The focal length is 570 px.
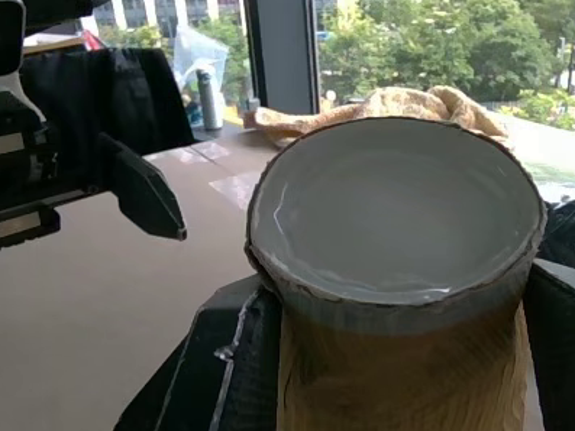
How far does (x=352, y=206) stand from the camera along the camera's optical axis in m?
0.10

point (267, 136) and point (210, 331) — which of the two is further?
point (267, 136)

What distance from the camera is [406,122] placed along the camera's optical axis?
111mm

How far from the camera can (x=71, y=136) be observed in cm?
27.3

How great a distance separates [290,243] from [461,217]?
0.095 feet

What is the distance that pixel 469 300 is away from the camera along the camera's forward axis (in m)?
0.08

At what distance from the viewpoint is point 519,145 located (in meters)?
0.61

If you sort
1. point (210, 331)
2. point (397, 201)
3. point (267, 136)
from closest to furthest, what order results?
point (210, 331) → point (397, 201) → point (267, 136)

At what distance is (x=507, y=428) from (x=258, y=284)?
0.168 feet

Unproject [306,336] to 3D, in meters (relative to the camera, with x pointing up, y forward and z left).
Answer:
(-0.019, 0.090, -0.003)

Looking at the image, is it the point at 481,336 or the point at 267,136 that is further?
the point at 267,136

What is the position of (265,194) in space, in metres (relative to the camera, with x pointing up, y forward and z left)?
(0.003, 0.102, 0.004)

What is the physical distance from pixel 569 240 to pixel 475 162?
294mm

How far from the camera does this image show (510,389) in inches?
3.80

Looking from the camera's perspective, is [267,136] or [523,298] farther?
[267,136]

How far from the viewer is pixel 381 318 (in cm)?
8.3

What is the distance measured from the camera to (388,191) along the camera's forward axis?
101 mm

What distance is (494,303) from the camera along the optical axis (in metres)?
0.09

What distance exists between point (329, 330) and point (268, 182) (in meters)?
0.03

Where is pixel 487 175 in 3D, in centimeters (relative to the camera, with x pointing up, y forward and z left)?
(0.7, 10.0, -3.5)

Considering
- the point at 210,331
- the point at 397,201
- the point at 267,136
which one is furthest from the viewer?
the point at 267,136
